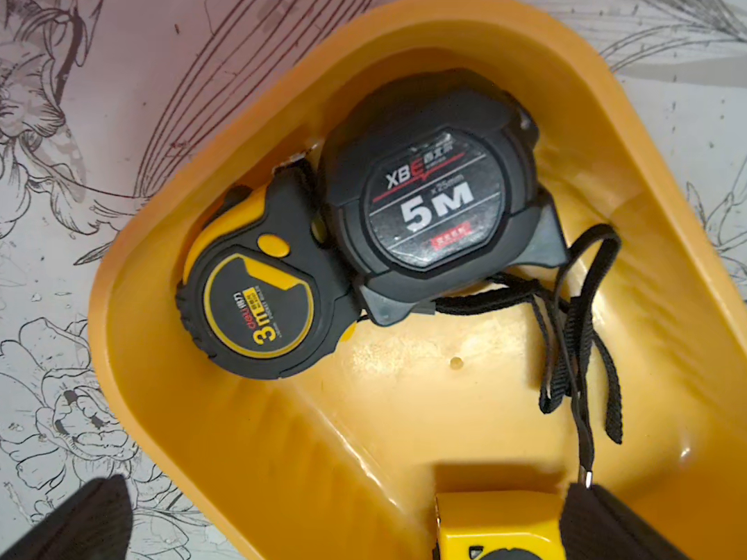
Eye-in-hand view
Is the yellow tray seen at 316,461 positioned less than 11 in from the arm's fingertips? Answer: yes
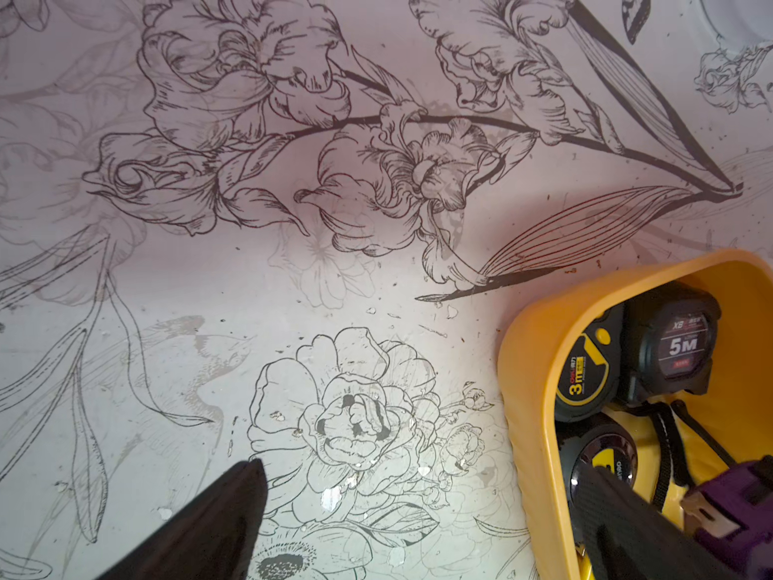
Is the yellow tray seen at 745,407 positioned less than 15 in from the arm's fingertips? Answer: yes
